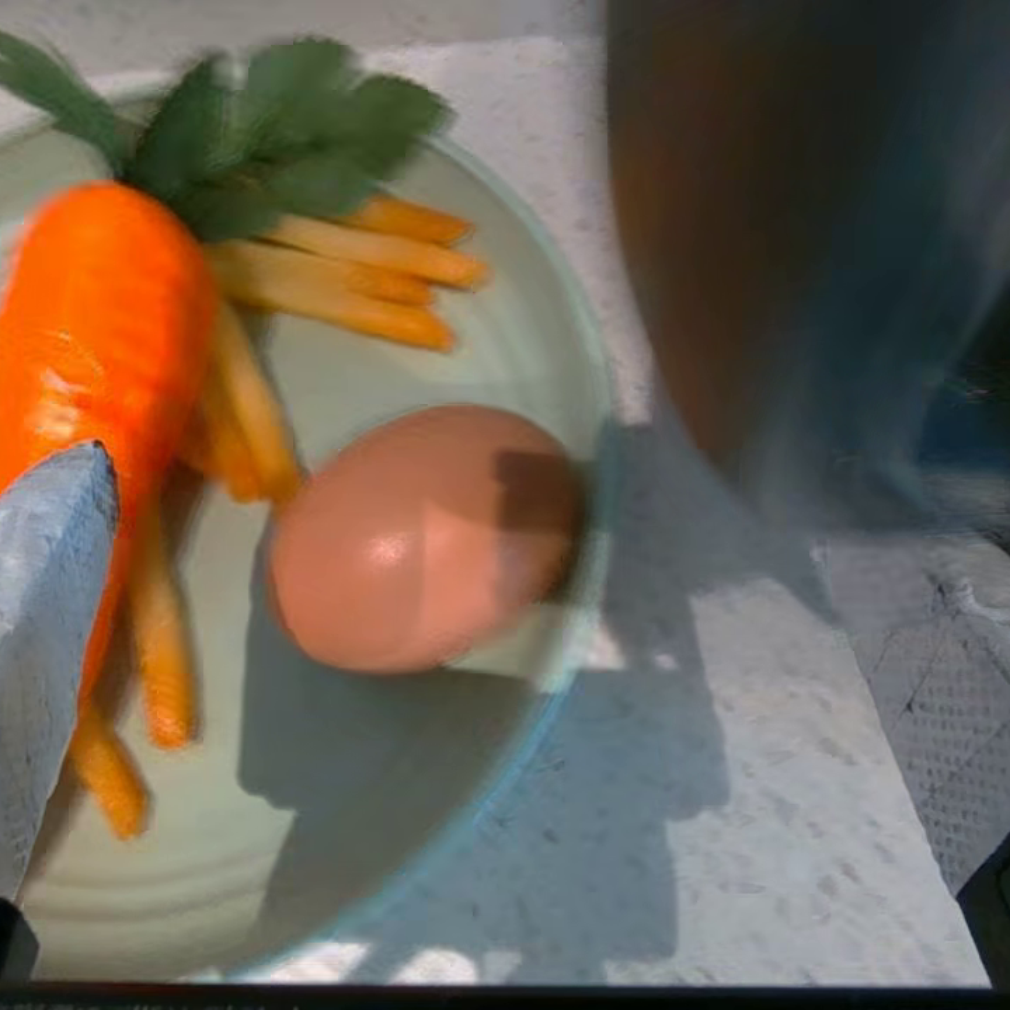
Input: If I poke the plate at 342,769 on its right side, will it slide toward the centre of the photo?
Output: no
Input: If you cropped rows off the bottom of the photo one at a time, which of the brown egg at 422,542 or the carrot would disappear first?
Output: the brown egg
